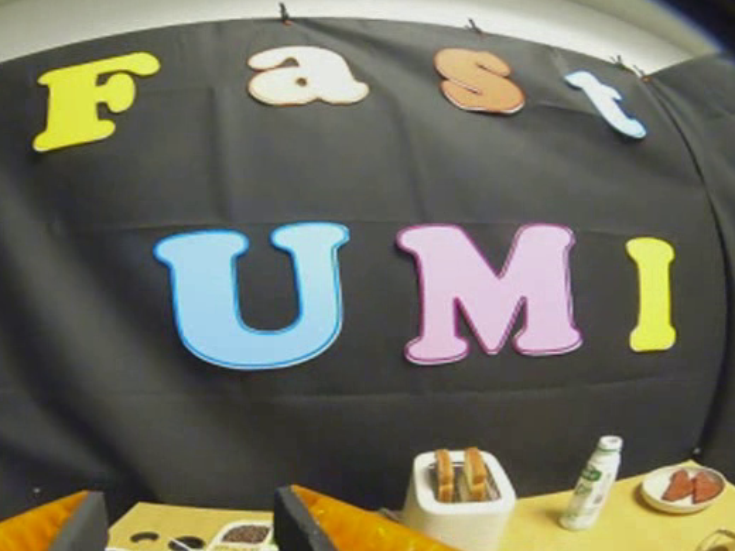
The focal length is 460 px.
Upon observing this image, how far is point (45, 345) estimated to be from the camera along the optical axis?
0.677 meters

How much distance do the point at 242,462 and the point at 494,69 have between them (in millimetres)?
1065

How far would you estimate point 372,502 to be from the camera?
812 mm

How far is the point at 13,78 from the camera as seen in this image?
73.2 cm

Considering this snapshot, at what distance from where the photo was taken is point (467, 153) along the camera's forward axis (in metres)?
0.853

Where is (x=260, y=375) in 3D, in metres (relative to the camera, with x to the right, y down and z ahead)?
(-0.184, 0.200, 0.762)

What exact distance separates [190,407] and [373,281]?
419 mm

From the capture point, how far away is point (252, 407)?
2.486 feet

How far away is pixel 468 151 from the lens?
0.854m

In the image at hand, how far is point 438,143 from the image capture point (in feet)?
2.746

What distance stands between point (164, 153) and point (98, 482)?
77.9 centimetres

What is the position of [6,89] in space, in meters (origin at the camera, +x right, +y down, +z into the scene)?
(-0.763, -0.548, 0.725)

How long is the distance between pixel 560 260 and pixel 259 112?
68.7cm

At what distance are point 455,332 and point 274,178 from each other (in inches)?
17.90

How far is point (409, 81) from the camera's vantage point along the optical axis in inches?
32.98

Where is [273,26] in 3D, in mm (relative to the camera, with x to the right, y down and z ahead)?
(-136, -614, 834)

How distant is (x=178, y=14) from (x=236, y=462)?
1.156m

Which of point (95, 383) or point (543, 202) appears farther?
point (543, 202)

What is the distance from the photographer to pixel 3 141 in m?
0.713
